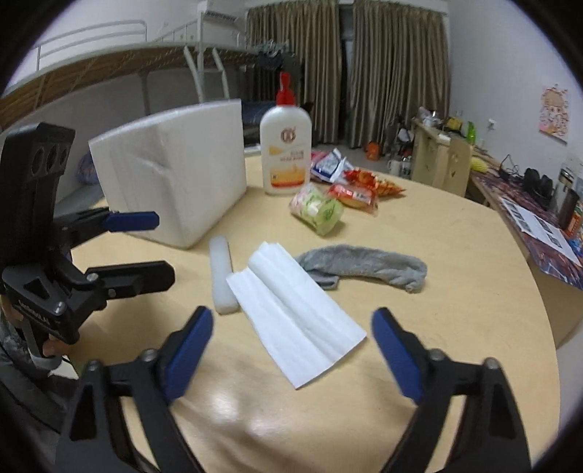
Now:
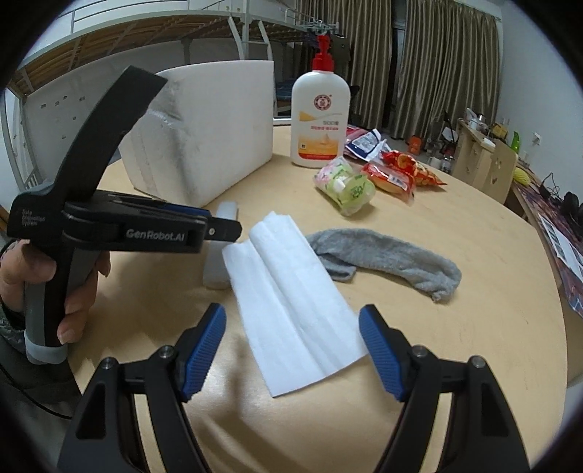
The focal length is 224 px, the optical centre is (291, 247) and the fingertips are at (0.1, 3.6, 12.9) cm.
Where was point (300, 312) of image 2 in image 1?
[304, 317]
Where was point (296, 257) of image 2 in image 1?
[291, 276]
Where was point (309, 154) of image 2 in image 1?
[280, 184]
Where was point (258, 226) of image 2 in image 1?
[255, 255]
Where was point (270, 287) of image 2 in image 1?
[274, 303]
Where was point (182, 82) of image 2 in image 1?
[169, 132]
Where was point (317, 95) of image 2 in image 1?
[283, 130]
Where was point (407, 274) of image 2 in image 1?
[380, 274]
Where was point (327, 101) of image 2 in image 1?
[292, 134]
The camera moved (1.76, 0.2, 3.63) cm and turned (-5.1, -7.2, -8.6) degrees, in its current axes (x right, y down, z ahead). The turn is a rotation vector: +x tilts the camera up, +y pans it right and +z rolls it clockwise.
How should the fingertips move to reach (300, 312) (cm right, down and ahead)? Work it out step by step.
Match in image 1: (304, 317)
Lens distortion: small
Corrected for the turn = (304, 317) rotated by (5.1, 7.2, 8.6) degrees = (323, 300)
Shift in x = 323 - 300 = 23 px
Pixels from centre = 323 - 291 = 32 px
Depth = (focal length * move right - pixels from centre * move ahead) / shift = (224 * 1.76 - 32 * 3.63) / 23 = (394.24 - 116.16) / 23 = 278.08 / 23 = 12.1 cm
Right of the camera = (x - centre x) * depth / focal length = (300 - 291) * 12.1 / 224 = 0.5 cm
Down from the camera = (y - centre y) * depth / focal length = (312 - 247) * 12.1 / 224 = 3.5 cm
Offset = (right, down, depth) - fingertips = (0.5, 3.5, 12.1) - (0.1, 3.6, 12.9) = (0.4, -0.1, -0.8) cm
Is that point where the fingertips would close? yes
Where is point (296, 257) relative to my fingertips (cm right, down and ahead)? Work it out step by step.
Match in image 1: (291, 276)
Lens distortion: small
Corrected for the turn = (291, 276) rotated by (5.1, 7.2, 8.6) degrees = (316, 258)
Shift in x = 316 - 296 = 20 px
Pixels from centre = 316 - 291 = 25 px
Depth = (focal length * move right - pixels from centre * move ahead) / shift = (224 * 1.76 - 25 * 3.63) / 20 = (394.24 - 90.75) / 20 = 303.49 / 20 = 15.2 cm
Right of the camera = (x - centre x) * depth / focal length = (296 - 291) * 15.2 / 224 = 0.3 cm
Down from the camera = (y - centre y) * depth / focal length = (257 - 247) * 15.2 / 224 = 0.7 cm
Offset = (right, down, depth) - fingertips = (0.3, 0.7, 15.2) - (0.1, 3.6, 12.9) = (0.2, -2.9, 2.3) cm
Is that point where the fingertips would close? no
